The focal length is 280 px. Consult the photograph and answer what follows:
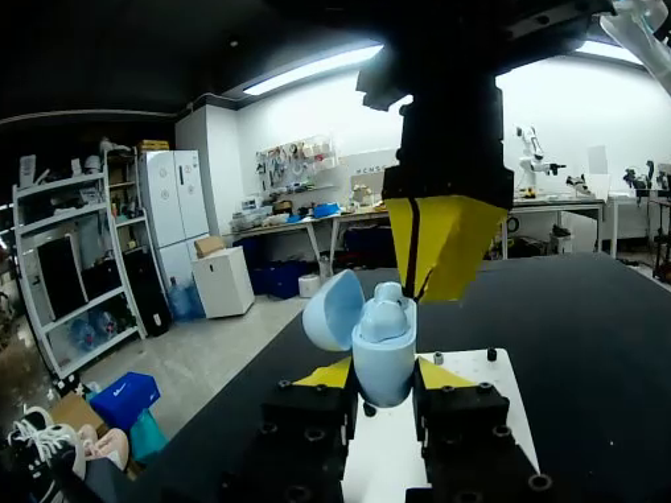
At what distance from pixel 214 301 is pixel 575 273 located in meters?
2.737

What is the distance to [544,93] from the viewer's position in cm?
202.9

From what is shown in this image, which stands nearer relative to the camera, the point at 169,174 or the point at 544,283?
the point at 544,283

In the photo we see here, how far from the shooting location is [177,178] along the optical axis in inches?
113.11

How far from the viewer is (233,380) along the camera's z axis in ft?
1.074

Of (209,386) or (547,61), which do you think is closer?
(209,386)

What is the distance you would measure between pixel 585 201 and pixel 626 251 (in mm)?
1628

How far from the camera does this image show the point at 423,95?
0.090m

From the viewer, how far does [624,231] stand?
2.005m

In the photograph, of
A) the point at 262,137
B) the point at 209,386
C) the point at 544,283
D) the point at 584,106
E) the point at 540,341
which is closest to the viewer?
the point at 540,341

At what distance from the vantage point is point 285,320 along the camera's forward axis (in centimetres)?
232.9

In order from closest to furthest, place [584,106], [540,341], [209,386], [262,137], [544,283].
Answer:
[540,341] < [544,283] < [209,386] < [584,106] < [262,137]

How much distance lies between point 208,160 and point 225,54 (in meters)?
1.470

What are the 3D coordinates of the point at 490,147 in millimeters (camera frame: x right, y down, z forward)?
(46, -33, 71)

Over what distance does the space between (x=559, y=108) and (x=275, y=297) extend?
12.399 feet

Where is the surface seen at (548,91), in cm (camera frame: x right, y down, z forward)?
(221.8, -181.3, 200.2)

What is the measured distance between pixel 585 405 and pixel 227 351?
2.160m

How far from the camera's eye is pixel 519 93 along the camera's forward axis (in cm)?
215.6

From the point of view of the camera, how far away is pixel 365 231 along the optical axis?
2616 mm

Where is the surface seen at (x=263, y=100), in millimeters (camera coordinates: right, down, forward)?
(-1102, -2089, 3448)

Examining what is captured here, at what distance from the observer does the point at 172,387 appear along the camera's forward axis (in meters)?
1.514

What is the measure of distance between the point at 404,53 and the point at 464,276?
0.298 feet

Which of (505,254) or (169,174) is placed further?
(169,174)
